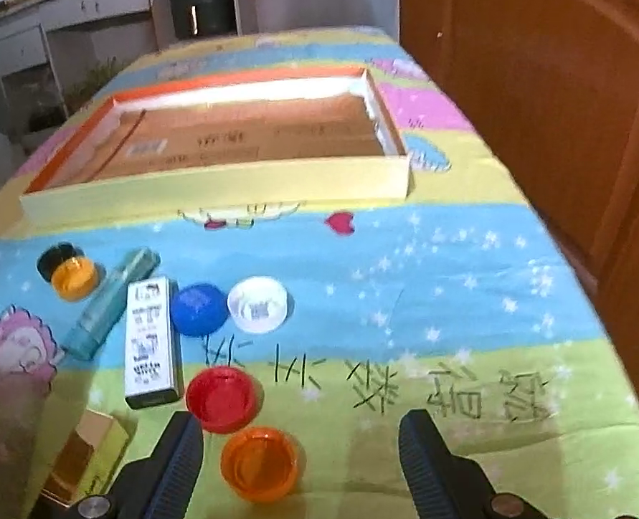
Which one is less deep in the scene, the surface at [468, 373] or the surface at [452, 484]? The surface at [452, 484].
Depth check: which is nearer the camera, the surface at [363, 296] or the surface at [469, 413]? The surface at [469, 413].
How far from the camera would you say the surface at [282, 499] is (inches)? ~6.1 in.
Now find how far the surface at [83, 71] is from the surface at [561, 303]. In inches, please. ~83.5 in.
I want to know how far the surface at [561, 303] is from the camera. In inches, please. ~9.0 in.
Estimate how far from the lens the surface at [83, 71] is. In inches, please. ~66.9 in.
From the surface at [469, 413], how far is the surface at [452, 484] (inches)? ~4.3 in.
For the log: distance between the surface at [363, 296] and the surface at [282, 499] (inches)? ~4.6 in.
